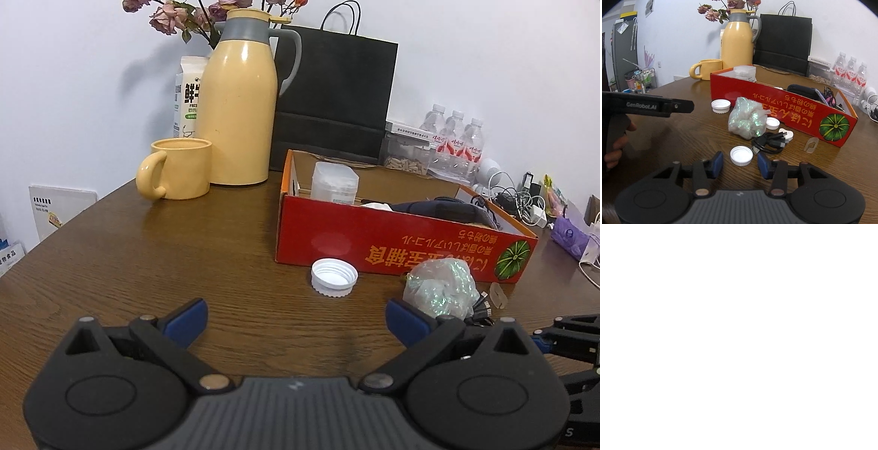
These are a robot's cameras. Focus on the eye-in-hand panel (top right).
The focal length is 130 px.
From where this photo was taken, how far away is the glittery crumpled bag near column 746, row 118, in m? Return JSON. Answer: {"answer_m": 0.180}
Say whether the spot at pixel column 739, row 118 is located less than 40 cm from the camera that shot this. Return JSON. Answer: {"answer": true}
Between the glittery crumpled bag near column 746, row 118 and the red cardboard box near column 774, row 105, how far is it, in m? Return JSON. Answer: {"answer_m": 0.080}
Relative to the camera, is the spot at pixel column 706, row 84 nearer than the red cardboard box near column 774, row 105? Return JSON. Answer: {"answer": false}
